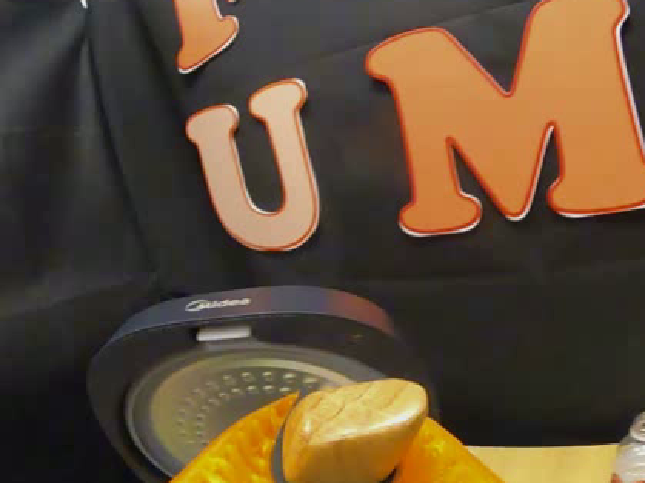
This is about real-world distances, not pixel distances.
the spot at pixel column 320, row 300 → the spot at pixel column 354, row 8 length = 54.7 cm
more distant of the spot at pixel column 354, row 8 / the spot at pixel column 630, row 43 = The spot at pixel column 354, row 8
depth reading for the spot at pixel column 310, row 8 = 66.5 cm
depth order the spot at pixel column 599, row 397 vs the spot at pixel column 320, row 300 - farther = The spot at pixel column 599, row 397
